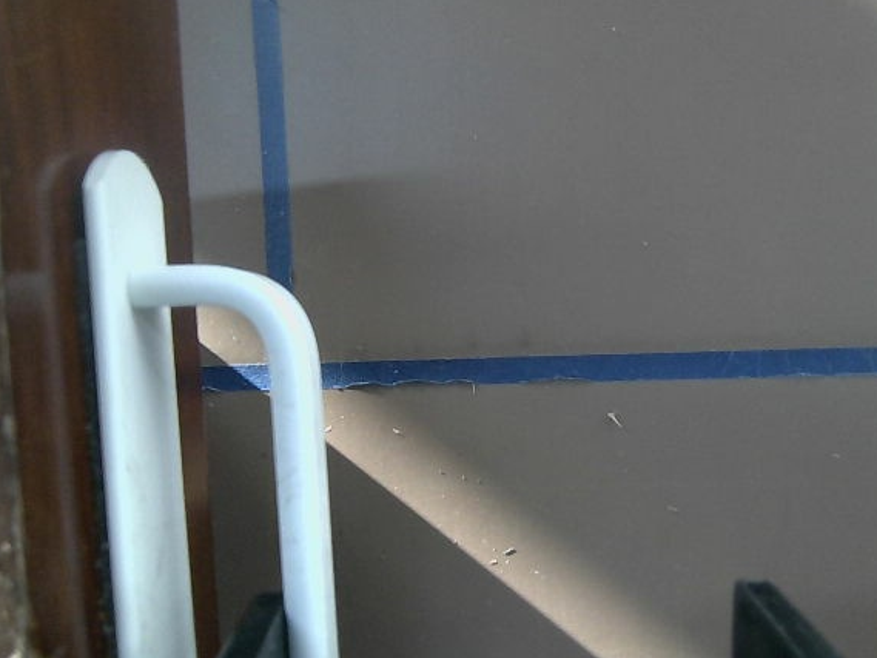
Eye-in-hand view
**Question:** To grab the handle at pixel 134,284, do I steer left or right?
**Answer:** left

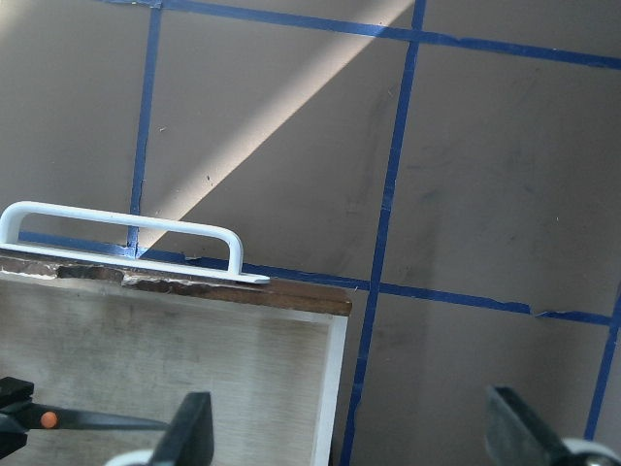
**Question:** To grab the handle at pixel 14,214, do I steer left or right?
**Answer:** left

